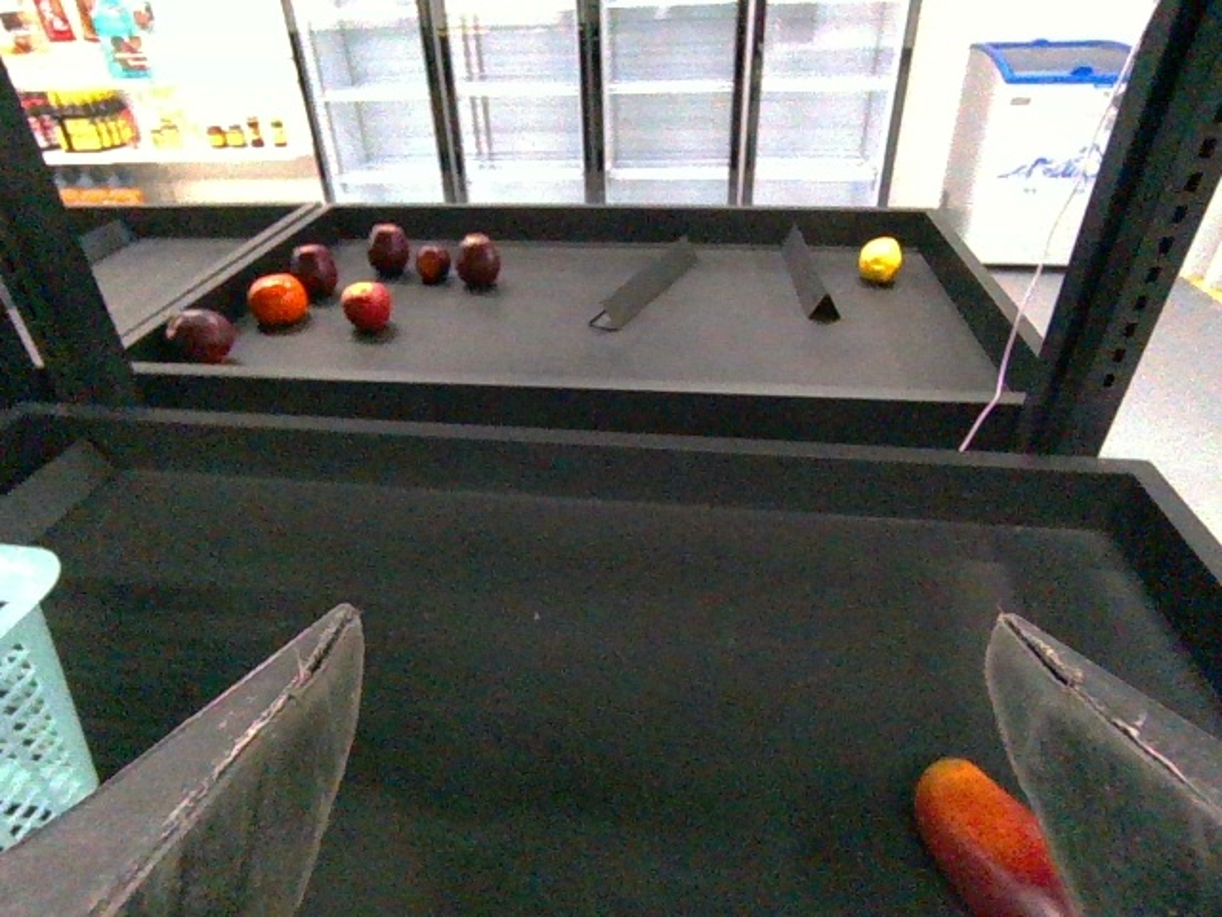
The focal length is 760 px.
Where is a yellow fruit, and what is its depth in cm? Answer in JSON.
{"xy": [879, 258], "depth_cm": 120.5}
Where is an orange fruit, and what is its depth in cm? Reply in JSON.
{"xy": [279, 302], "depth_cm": 111.1}
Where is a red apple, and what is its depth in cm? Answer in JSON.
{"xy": [365, 306], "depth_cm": 108.0}
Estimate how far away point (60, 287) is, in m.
0.790
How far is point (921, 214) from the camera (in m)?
1.339
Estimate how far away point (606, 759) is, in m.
0.530
